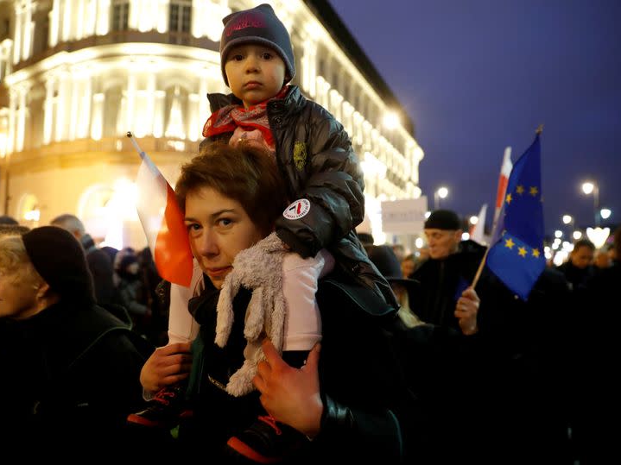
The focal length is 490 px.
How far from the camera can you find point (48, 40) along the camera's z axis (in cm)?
2838

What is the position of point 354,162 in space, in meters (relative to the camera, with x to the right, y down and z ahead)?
(0.18, -0.28, 1.98)

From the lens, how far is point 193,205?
67.4 inches

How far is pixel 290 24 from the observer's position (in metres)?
33.0

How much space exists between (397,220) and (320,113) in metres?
9.26

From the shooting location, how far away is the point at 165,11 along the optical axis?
2534 cm

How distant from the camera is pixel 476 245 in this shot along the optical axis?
16.1 feet

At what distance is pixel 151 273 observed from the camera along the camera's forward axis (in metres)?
7.22

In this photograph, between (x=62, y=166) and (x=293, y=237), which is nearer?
(x=293, y=237)

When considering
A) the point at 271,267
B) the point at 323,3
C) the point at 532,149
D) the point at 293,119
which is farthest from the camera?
the point at 323,3

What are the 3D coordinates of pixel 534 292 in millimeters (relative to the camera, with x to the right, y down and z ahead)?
(2400, 649, 5295)

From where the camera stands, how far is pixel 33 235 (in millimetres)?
2957

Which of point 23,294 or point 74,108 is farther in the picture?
point 74,108

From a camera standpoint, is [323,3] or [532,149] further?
[323,3]

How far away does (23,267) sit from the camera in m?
2.89

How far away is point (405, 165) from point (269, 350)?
70.2m

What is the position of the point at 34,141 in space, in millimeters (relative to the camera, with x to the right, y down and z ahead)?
(-16345, -5430, 29251)

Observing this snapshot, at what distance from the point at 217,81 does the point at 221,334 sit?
85.3 ft

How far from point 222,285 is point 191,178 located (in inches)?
16.1

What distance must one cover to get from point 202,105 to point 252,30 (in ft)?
80.9

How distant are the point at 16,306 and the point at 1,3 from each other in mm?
37792

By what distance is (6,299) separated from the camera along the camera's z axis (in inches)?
111

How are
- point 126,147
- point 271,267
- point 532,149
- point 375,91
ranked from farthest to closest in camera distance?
point 375,91, point 126,147, point 532,149, point 271,267
